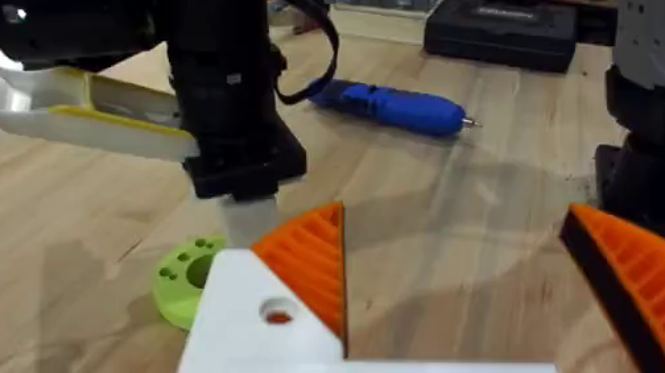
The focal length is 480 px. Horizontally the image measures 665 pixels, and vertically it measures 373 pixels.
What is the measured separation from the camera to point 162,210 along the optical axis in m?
0.46

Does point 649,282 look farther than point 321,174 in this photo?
No

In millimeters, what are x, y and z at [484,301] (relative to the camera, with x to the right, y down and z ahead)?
(119, 89, 371)

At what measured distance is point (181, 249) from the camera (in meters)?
0.39

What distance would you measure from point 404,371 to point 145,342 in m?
0.30

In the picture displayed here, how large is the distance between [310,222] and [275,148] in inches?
5.33

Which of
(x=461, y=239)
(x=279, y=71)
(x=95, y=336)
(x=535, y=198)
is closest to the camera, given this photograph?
(x=279, y=71)

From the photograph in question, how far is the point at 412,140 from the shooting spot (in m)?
0.57

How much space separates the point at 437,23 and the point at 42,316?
26.86 inches

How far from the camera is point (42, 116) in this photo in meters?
0.23

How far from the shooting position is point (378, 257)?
1.344 ft

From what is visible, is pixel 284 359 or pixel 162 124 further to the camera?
pixel 162 124

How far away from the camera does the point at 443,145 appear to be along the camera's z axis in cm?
56.6

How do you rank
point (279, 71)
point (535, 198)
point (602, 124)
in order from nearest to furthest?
point (279, 71) → point (535, 198) → point (602, 124)

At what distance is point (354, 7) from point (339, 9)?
0.04 metres

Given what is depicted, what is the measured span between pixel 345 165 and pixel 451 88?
10.29 inches

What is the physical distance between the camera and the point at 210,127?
0.27 meters

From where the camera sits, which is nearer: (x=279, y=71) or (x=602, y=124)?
(x=279, y=71)

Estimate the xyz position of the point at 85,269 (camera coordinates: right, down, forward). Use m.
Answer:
(-0.203, 0.068, 0.397)

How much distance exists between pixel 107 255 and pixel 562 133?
52.4 centimetres

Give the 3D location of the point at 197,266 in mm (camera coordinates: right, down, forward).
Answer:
(-106, 63, 378)

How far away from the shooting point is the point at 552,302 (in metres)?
0.37

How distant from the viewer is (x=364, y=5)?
102.1 cm
